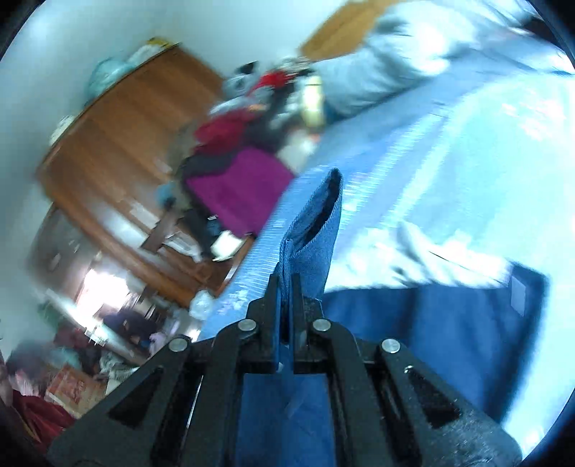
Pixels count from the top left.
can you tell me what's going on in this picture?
a black gripper is over some dark blue fabric on a light blue patterned sheet, with a blurry pile of clothes and wooden furniture behind it in a tilted view of a room.
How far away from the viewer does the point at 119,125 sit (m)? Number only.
1.139
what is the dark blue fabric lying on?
it's lying on a light blue and white patterned sheet.
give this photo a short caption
gripper handling dark blue fabric on a bed
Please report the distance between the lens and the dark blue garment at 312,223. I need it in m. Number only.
0.144
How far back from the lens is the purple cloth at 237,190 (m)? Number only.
1.141
